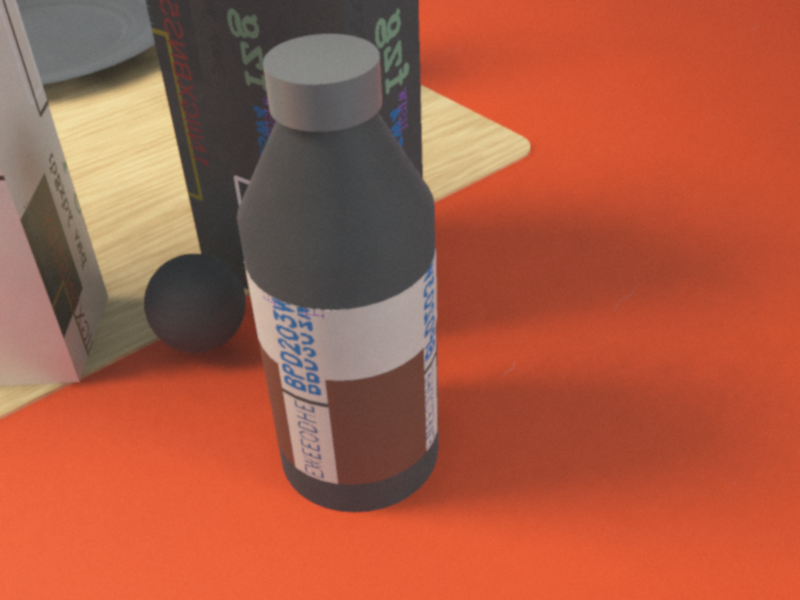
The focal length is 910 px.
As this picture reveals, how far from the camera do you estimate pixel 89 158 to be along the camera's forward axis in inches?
19.45

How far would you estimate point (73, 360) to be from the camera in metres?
0.353

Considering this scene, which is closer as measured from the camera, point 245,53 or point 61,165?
point 245,53

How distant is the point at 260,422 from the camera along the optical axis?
34.1 cm

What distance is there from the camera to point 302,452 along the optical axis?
29.5 centimetres

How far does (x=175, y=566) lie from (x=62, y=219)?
0.463ft

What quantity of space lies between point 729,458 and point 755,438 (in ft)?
0.048

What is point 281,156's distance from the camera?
23.9cm

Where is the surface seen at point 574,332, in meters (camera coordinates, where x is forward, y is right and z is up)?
(0.373, 0.072, -0.013)

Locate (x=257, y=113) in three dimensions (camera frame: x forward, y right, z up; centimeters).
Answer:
(33.0, -5.2, 6.8)

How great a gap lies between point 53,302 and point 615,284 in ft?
0.756

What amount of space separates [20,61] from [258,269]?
0.134 metres

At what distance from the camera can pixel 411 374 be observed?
0.277 m

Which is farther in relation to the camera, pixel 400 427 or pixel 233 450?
pixel 233 450

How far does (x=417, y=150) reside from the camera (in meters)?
0.346

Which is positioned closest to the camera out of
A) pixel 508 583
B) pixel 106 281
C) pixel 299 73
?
pixel 299 73

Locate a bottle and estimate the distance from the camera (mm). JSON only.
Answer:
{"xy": [342, 281], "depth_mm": 244}

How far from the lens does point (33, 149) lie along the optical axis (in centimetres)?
32.4
